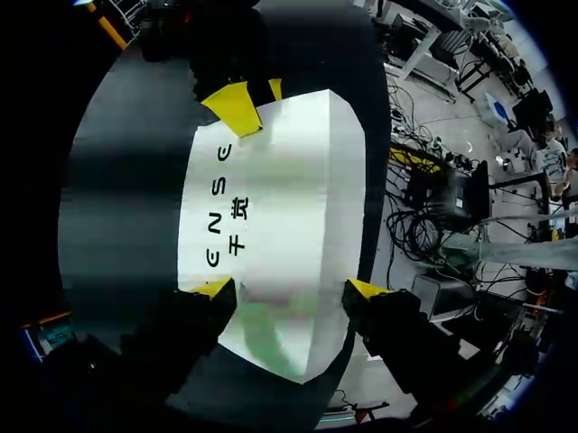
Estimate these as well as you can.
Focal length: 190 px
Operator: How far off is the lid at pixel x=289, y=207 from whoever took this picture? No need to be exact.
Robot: 4 in
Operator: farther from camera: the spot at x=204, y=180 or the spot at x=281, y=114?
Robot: the spot at x=204, y=180
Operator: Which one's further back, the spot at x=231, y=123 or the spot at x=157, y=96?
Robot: the spot at x=157, y=96
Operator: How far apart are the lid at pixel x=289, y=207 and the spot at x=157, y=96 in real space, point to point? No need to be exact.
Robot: 12 in
